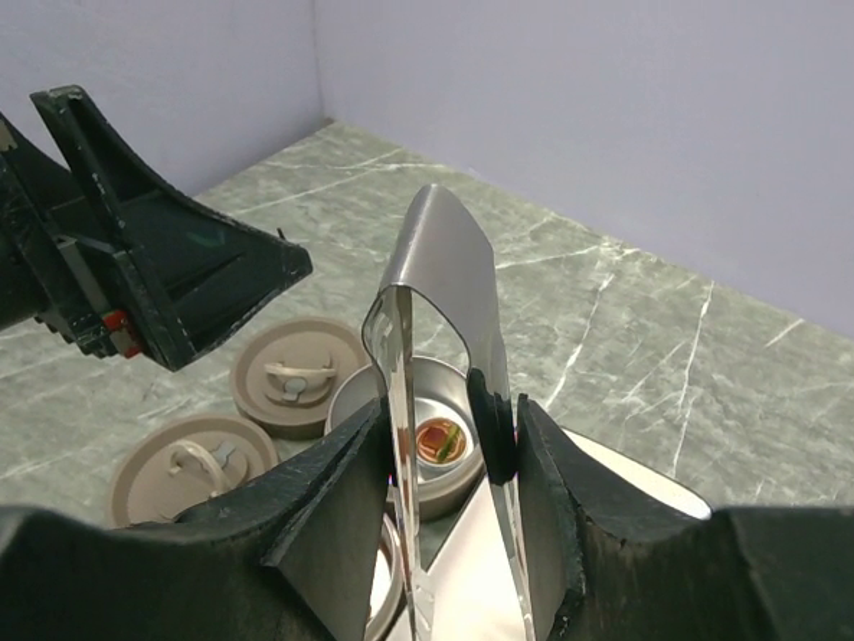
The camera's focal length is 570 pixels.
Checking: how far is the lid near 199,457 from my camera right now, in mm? 375 mm
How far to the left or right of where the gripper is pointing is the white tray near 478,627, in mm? 10 mm to the right
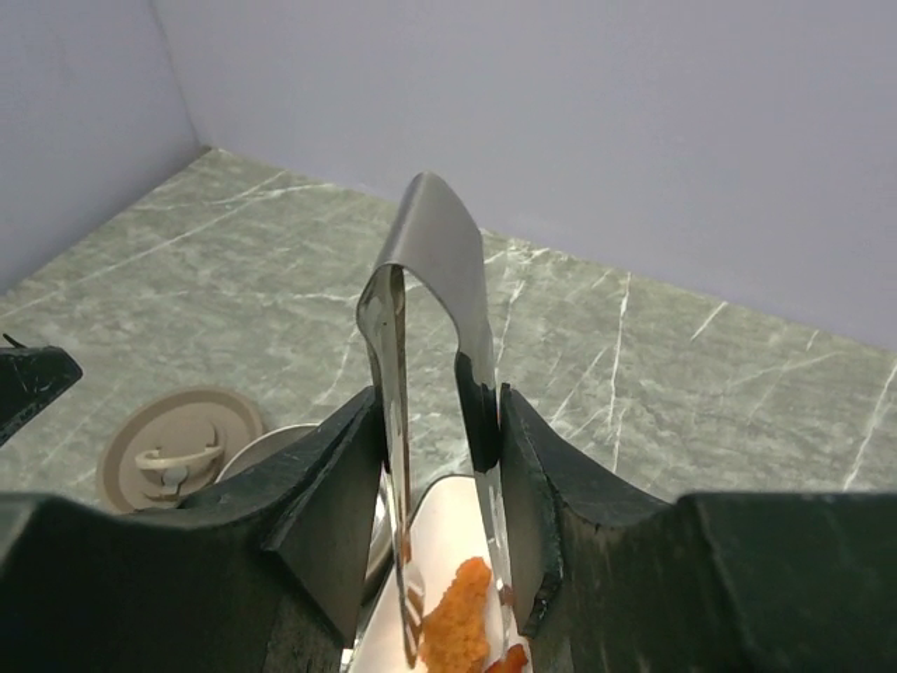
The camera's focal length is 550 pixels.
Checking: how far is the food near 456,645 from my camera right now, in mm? 307 mm
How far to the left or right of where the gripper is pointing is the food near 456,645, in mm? 4 mm to the right
